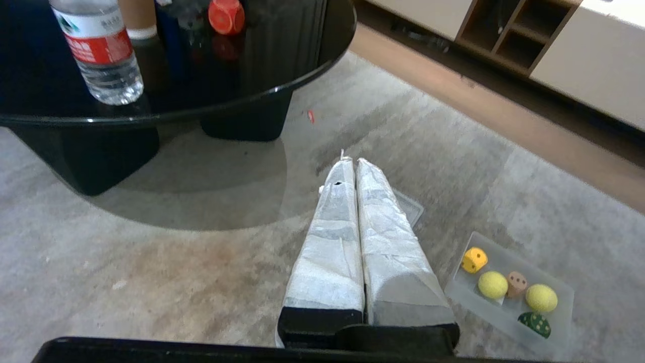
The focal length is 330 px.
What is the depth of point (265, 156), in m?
1.02
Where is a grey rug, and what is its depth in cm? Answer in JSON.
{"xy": [155, 261], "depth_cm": 75.0}
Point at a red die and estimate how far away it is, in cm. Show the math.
Location: (227, 23)
Edge pixels: (208, 17), (244, 17)
Apparent size = 244 - 208 = 36 px
True size ~ 6.3 cm
Distance from the camera = focal length * true size / apparent size = 330 * 6.3 / 36 = 57.8 cm
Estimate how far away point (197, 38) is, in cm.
58.9
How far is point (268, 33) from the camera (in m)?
0.64
